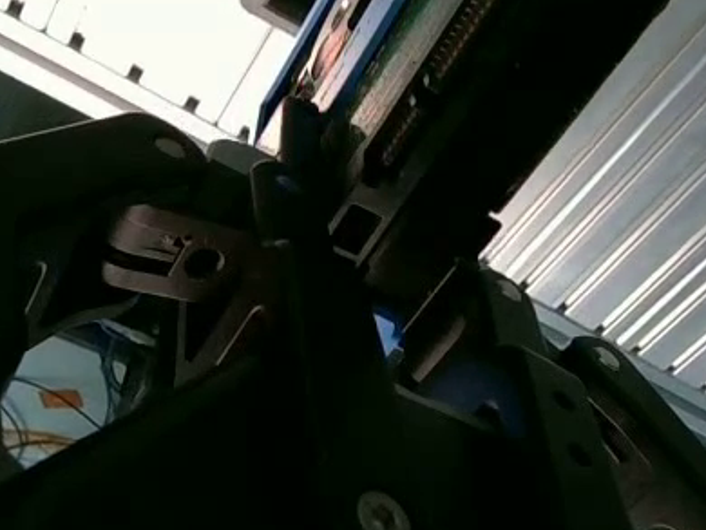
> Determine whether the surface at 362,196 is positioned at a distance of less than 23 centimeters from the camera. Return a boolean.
True
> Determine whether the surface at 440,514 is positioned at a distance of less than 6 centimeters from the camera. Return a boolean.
False
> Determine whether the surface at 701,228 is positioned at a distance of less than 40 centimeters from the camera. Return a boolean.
False
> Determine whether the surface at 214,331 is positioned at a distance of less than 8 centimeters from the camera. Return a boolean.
False
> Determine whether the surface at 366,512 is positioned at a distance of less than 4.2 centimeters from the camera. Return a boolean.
False
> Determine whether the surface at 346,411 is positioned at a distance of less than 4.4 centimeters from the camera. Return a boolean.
False
